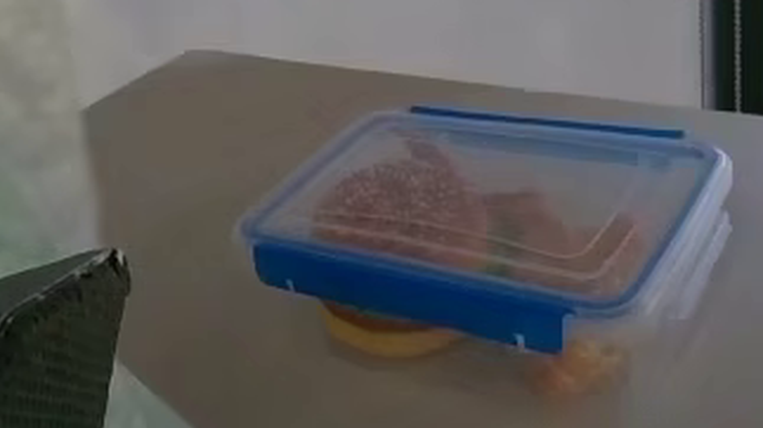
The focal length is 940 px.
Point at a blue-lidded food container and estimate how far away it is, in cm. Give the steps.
Position in the image: (565, 240)
Edges: (241, 224), (712, 266)
Size in pixels = √((712 − 241)² + (266 − 224)²) = 473 px
Real size ≈ 20.0 cm
Distance from the camera = focal length × real size ÷ size in pixels = 940 × 20.0 ÷ 473 = 39.7 cm
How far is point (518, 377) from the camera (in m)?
0.41
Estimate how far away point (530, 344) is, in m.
0.34
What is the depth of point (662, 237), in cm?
35.1
